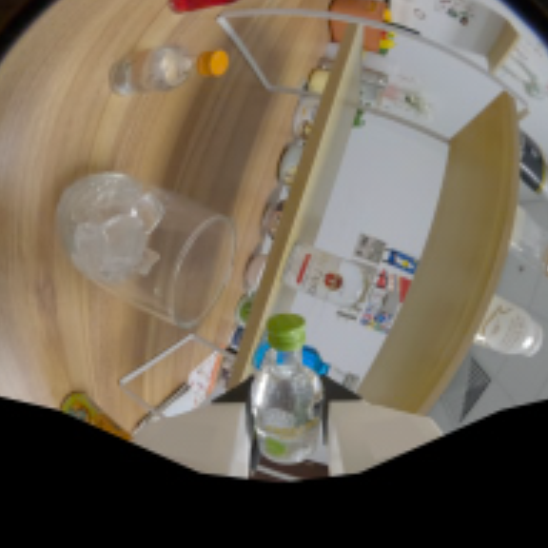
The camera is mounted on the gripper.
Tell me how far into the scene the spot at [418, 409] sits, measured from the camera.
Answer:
0.170 meters
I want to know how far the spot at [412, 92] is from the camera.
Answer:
0.957 meters
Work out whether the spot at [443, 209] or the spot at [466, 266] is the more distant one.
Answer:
the spot at [443, 209]
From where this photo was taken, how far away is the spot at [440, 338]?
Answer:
0.188 meters
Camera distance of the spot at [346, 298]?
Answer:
0.187 meters
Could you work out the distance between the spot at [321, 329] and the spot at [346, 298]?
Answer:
2.006 meters
